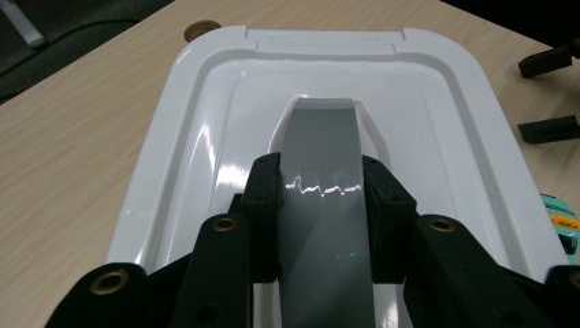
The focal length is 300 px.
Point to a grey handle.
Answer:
(322, 129)

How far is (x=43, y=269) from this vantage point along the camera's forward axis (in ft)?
0.812

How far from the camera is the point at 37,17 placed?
4.838ft

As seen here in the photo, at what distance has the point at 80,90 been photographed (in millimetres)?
344

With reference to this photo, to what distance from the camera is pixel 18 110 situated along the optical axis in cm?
33.2

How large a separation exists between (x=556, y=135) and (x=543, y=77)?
10.7 cm

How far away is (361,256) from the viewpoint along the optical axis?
78 millimetres

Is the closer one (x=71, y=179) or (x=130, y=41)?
(x=71, y=179)

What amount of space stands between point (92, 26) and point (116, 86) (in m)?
1.446

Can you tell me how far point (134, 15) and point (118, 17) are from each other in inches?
3.15

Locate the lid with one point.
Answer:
(204, 137)

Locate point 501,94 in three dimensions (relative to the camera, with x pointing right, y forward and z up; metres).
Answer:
(0.231, 0.322, 0.076)

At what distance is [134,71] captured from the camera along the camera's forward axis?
0.356 m

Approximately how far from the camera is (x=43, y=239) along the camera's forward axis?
0.260 meters

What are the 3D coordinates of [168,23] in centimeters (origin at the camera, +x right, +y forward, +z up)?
(-16.3, 39.7, 18.9)

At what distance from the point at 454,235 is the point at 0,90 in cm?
173.9

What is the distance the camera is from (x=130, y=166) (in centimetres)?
29.3

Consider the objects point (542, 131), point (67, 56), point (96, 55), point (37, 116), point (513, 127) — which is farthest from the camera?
point (67, 56)

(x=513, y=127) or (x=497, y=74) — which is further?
(x=497, y=74)
